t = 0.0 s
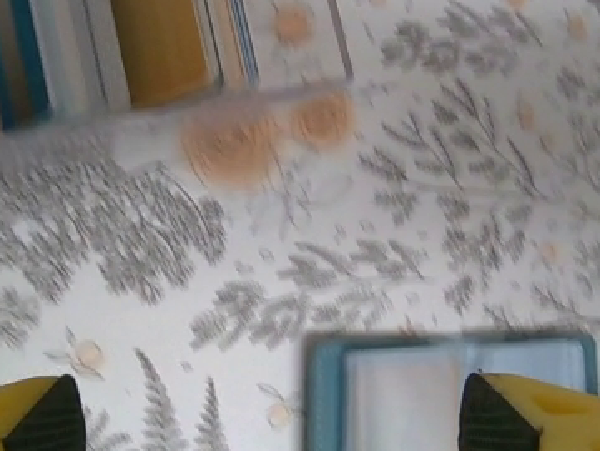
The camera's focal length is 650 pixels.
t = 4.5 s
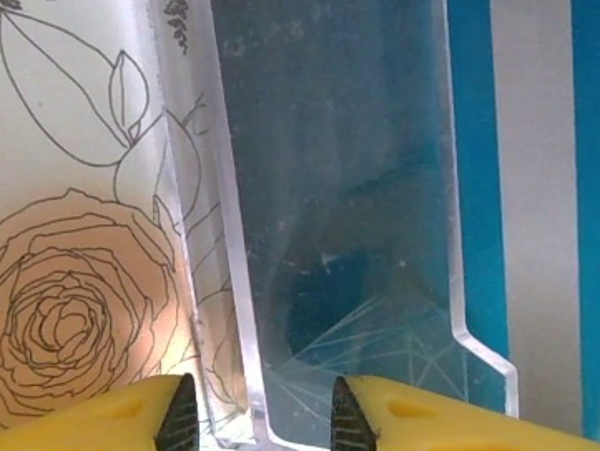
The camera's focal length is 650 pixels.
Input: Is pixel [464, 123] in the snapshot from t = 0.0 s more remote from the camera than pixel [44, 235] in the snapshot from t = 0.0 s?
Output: yes
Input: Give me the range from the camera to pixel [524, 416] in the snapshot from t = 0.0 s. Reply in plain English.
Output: 7.7 cm or so.
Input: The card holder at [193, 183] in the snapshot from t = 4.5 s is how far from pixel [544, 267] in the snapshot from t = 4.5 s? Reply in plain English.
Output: roughly 5.2 cm
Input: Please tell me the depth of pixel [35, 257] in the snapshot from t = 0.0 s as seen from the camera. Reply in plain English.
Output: Maybe 20.2 cm.
